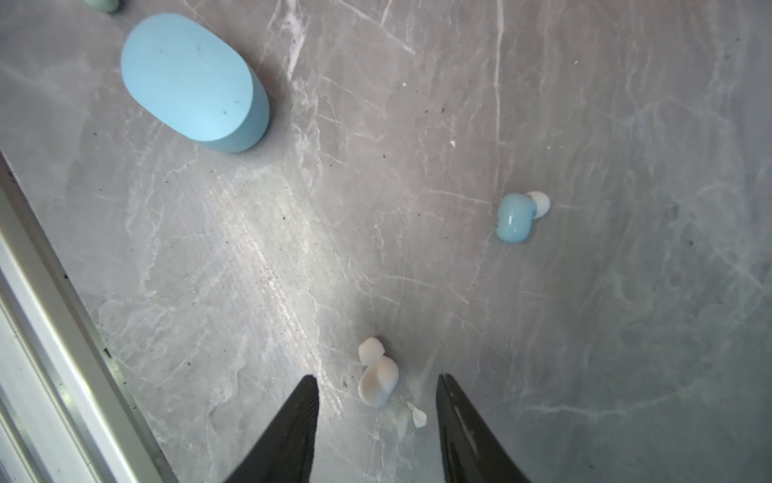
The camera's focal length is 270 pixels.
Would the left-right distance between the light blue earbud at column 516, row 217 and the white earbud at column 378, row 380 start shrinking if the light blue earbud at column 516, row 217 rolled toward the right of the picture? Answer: No.
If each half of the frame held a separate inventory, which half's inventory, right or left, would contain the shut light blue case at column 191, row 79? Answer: Left.
